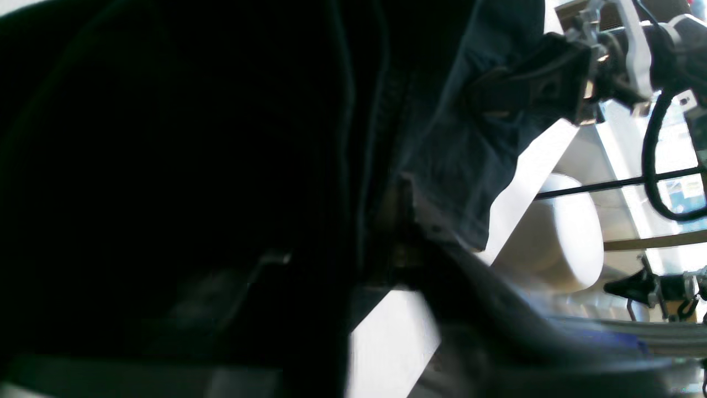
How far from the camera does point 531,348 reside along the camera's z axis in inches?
2.05

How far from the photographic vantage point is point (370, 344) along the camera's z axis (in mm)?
183

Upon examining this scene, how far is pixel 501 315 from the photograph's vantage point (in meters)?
0.058

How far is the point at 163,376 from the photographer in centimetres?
4.0

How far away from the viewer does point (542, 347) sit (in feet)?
0.171

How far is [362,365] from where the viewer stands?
178 mm

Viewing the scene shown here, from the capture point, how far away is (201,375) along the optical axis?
40mm

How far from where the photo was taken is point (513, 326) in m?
0.055
